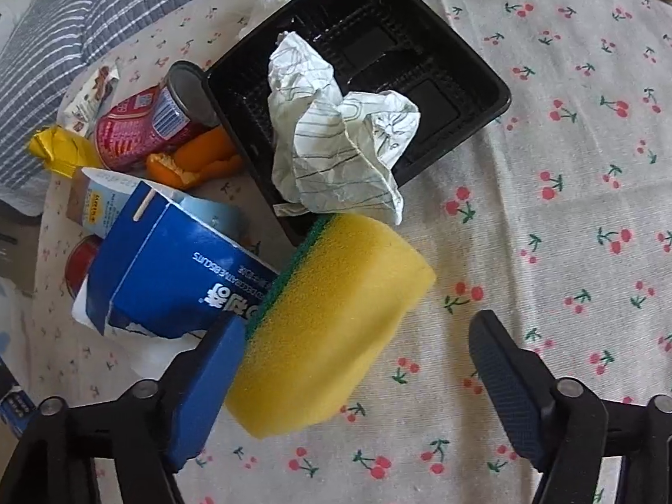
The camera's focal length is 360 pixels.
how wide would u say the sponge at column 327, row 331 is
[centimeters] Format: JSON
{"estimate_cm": 4.4}

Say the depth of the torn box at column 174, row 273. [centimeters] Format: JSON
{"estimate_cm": 12.6}

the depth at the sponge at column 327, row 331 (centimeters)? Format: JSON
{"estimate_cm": 11.3}

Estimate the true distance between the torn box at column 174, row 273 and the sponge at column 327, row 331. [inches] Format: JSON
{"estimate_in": 2.5}

